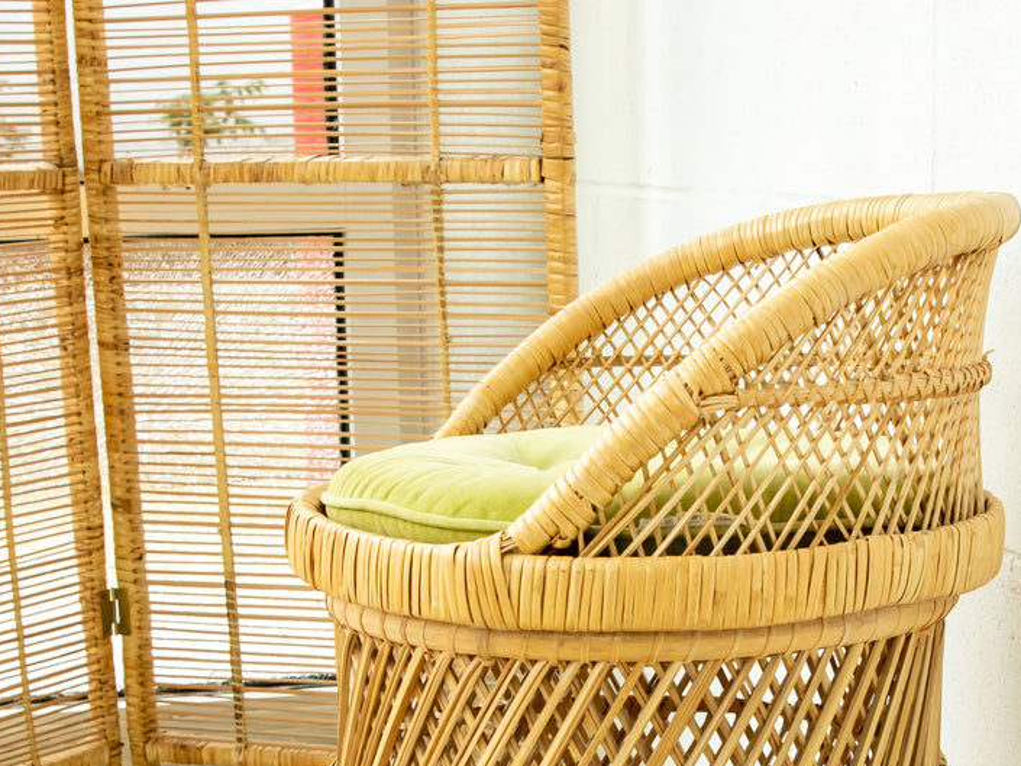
Would the chair backrest near (766, 385) be more than 4 metres from the camera in this shot? (yes/no)
Answer:
no
Find the depth of the green cushion near (452, 482). Use m. No need to be exact.
Answer:
1.7 metres
what is distance of the chair seat rim near (637, 578) to the camera
Use m. No need to be exact.
Answer:
1.6 metres
How far does the spot at (874, 540) lie from the point of view of this shot, in m? No need to be exact.
Answer:
1.6 metres
What's the camera depth reading for the spot at (766, 508), in m? No need to be exact.
Answer:
1.6 metres
In terms of distance from the camera, does the spot at (852, 488) exceed the spot at (787, 6)? (yes/no)
Answer:
no
